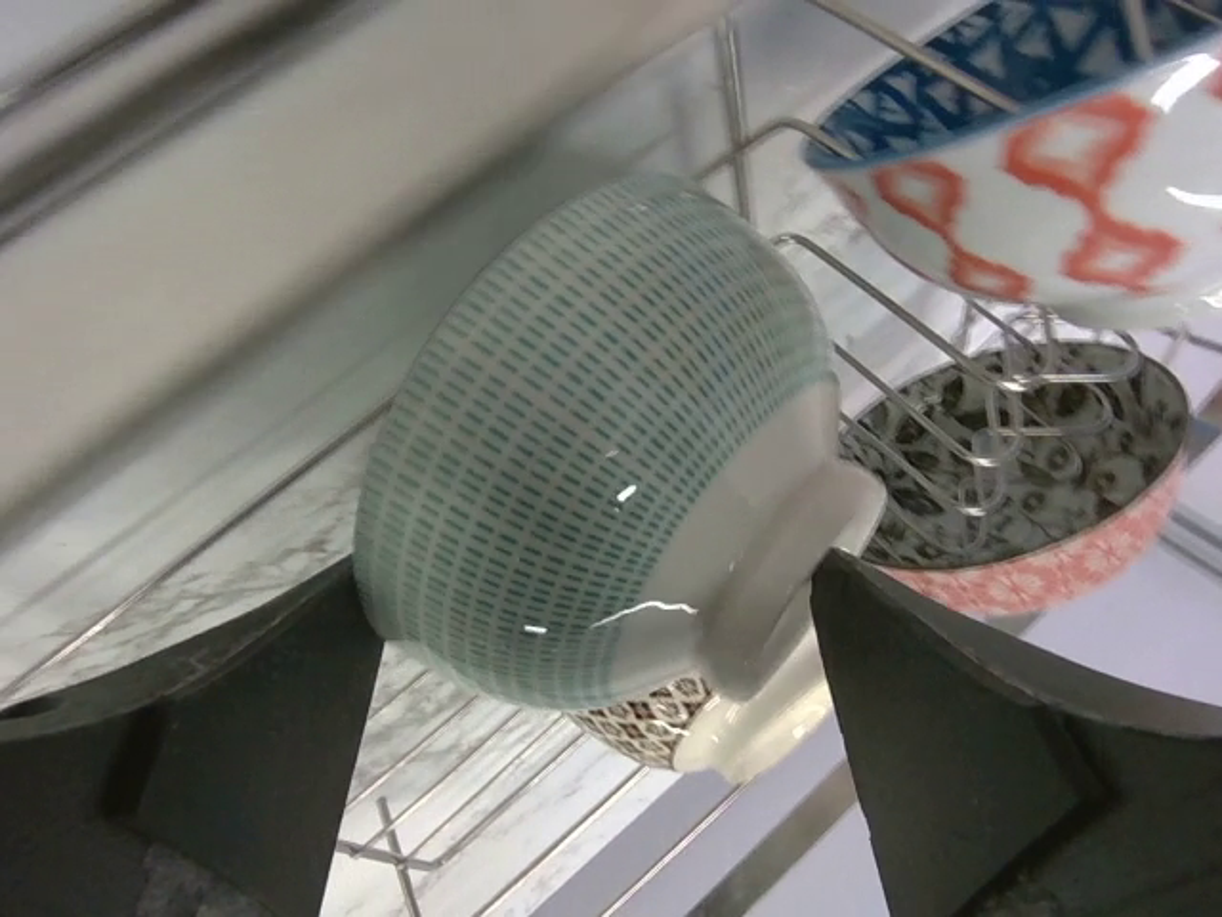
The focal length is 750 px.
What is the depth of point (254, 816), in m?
0.09
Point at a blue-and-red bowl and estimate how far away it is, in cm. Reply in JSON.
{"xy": [1032, 172], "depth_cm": 10.5}
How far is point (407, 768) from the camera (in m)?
0.29
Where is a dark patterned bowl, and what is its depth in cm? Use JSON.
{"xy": [1012, 478], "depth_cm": 25.5}
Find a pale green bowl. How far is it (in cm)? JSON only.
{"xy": [592, 430], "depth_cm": 10.9}
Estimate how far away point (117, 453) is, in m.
0.14
